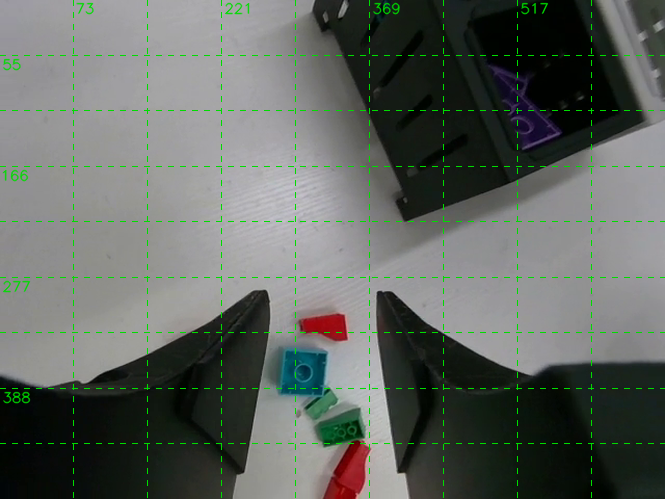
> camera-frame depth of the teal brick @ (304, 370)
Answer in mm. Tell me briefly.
Somewhere near 287 mm.
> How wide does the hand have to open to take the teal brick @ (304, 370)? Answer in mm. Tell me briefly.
I'd say 34 mm.
